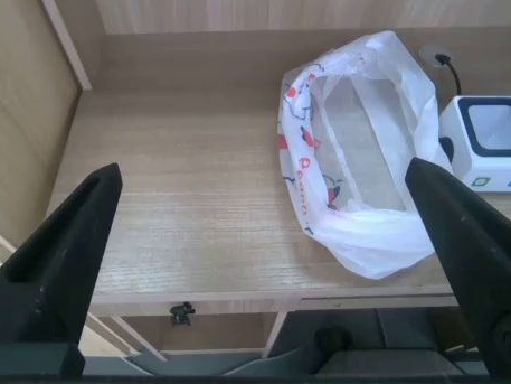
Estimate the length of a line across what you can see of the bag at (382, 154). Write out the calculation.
True span ≈ 20.1 cm
Endpoints: (282, 175), (438, 143)
Span in pixels = √((438 - 282)² + (175 - 143)²) = 159 px
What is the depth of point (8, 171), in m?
0.429
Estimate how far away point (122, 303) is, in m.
0.429
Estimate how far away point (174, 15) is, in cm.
64.1
